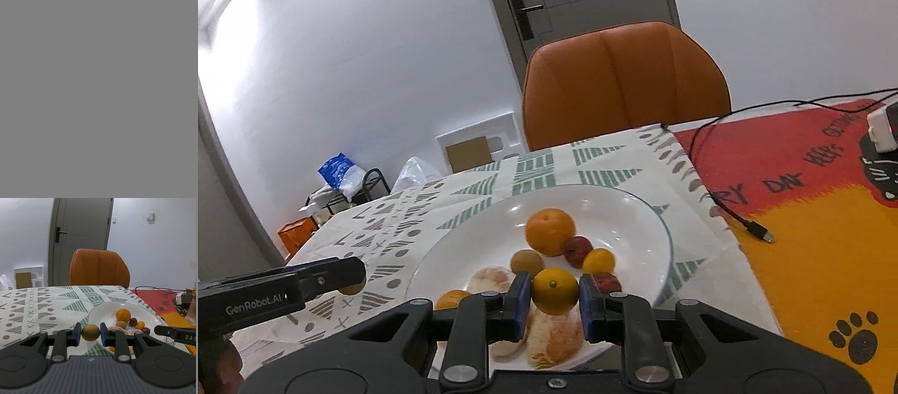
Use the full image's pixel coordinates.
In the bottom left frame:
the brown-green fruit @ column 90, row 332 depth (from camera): 0.126 metres
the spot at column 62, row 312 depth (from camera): 0.317 metres
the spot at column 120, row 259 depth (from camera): 0.846 metres
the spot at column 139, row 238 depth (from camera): 1.059 metres
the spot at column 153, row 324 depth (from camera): 0.293 metres
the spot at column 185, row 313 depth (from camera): 0.451 metres
